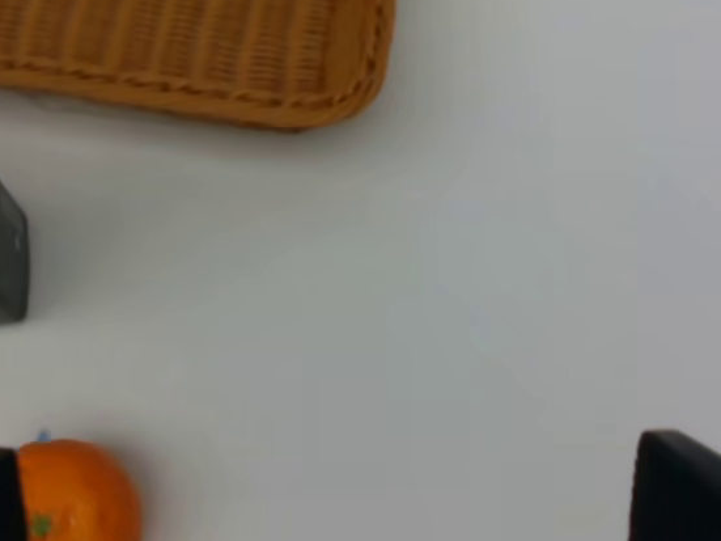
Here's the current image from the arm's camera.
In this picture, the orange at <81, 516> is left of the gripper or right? left
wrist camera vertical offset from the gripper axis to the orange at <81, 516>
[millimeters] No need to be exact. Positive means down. +136
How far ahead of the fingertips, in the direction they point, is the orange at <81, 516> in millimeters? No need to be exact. 161
